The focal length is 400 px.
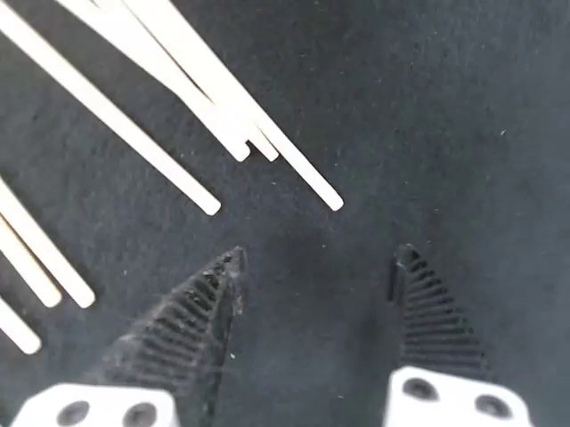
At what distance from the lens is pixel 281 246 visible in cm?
16.4

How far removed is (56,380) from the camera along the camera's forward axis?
0.150 m

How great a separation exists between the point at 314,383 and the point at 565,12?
0.198 metres

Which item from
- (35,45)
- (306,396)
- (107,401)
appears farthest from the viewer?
(306,396)

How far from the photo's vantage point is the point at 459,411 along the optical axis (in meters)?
0.073

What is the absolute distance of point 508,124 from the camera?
181 mm

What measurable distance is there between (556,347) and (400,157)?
12.8cm

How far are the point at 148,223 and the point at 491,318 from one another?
161 millimetres

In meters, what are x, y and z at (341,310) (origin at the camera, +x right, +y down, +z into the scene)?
(0.026, 0.044, 0.173)

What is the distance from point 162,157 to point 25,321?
0.251 feet

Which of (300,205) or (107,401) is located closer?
(107,401)

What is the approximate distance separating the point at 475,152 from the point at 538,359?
109 mm

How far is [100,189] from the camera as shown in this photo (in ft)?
0.478

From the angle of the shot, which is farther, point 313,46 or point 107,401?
point 313,46

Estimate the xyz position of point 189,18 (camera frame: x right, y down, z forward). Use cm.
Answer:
(-3.3, -6.8, 14.6)

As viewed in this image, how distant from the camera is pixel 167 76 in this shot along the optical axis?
0.145 m

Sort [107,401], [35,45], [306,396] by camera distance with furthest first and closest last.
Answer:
[306,396], [35,45], [107,401]

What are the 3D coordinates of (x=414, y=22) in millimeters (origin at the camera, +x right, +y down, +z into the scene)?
(55, -76, 166)

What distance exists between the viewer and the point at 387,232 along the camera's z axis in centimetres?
17.4

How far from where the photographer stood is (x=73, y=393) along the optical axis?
0.075m

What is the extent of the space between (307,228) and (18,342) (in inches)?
4.48

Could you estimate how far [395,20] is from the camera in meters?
0.164

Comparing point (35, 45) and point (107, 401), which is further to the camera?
point (35, 45)
